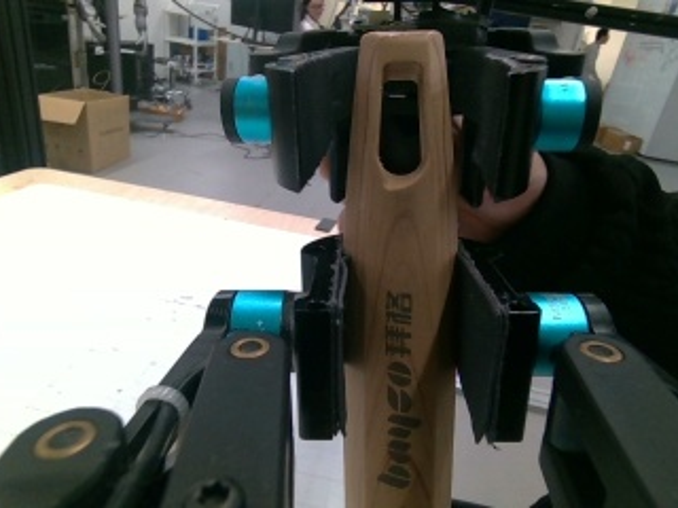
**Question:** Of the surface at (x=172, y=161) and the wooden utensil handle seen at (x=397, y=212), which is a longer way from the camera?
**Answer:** surface at (x=172, y=161)

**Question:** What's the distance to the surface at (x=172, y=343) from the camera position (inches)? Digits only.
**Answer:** 14.0

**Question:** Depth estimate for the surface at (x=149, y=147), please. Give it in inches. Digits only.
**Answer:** 121.6

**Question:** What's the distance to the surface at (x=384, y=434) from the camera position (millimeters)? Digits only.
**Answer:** 82

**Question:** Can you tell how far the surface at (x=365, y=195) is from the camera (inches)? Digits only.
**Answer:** 3.2

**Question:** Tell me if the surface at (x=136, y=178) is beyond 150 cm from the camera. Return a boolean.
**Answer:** true

